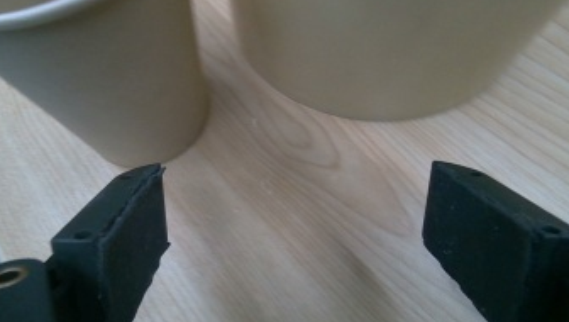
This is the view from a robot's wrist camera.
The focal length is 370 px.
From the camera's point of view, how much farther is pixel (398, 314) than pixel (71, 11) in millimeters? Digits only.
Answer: 49
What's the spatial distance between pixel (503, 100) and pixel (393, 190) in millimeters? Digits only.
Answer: 65
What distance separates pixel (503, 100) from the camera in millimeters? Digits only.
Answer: 158
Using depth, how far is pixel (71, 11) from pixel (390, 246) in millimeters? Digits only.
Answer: 116
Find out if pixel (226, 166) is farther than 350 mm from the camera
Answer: no
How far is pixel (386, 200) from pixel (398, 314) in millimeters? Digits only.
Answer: 39
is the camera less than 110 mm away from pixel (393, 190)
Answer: no
